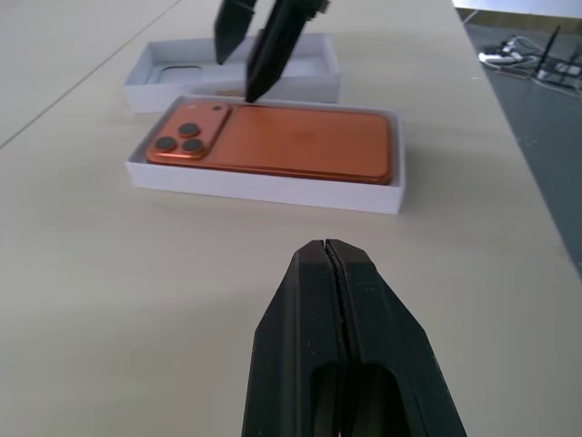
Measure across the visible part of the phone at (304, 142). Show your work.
Physical size ≈ 15.4 cm
Edge pixels: (160, 129), (391, 150)
Size in pixels = √((391 − 160)² + (150 − 129)²) = 232 px
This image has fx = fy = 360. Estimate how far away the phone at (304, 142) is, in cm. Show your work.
Depth = focal length × physical size ÷ size in pixels = 360 × 15.4 ÷ 232 = 23.9 cm
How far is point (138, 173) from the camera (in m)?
0.228
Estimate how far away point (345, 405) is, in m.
0.062
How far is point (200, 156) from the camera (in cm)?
22.5
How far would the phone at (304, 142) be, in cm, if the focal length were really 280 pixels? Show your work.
Depth = focal length × physical size ÷ size in pixels = 280 × 15.4 ÷ 232 = 18.6 cm
